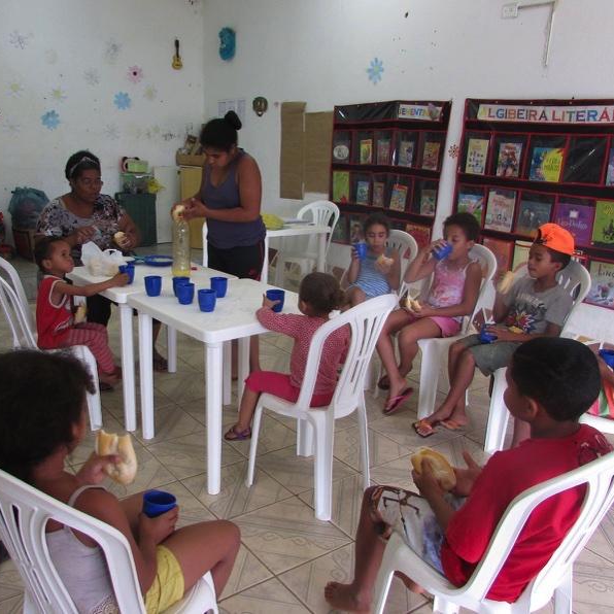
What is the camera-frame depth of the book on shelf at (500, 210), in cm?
388.5
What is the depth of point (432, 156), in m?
4.289
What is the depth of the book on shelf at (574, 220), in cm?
348.8
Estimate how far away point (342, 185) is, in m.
5.117
